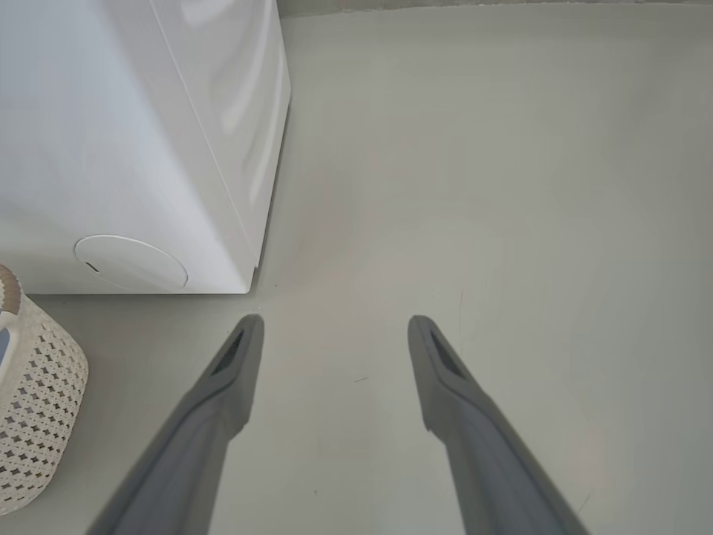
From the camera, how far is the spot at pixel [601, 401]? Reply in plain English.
From the viewpoint of this photo, the spot at pixel [601, 401] is 0.343 m away.

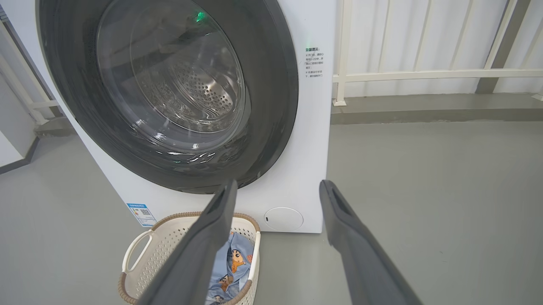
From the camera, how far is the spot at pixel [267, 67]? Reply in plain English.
From the viewpoint of this photo, the spot at pixel [267, 67] is 0.317 m away.

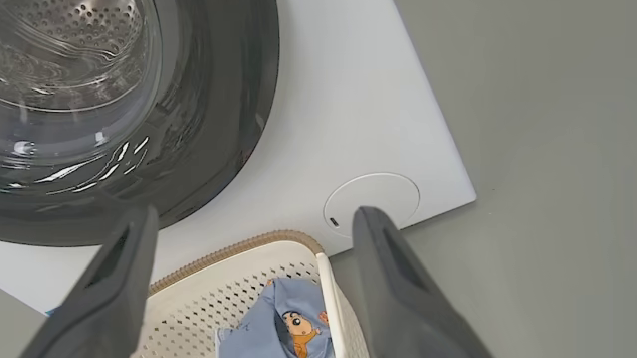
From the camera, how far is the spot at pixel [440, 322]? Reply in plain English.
From the viewpoint of this photo, the spot at pixel [440, 322] is 0.082 m away.

